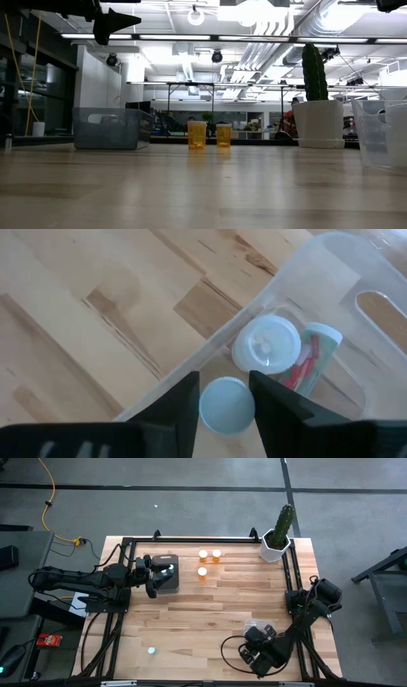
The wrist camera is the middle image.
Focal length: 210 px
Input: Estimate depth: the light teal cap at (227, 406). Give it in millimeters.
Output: The light teal cap at (227, 406) sits about 91 mm away.
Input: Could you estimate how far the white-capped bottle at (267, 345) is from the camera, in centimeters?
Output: Around 11.8 cm.
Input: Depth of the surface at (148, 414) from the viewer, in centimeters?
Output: Close to 6.1 cm.
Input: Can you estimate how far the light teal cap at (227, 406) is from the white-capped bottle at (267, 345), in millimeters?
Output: Looks like 46 mm.
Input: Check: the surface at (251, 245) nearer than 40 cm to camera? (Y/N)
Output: Y.
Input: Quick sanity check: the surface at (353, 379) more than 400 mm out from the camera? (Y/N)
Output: N.
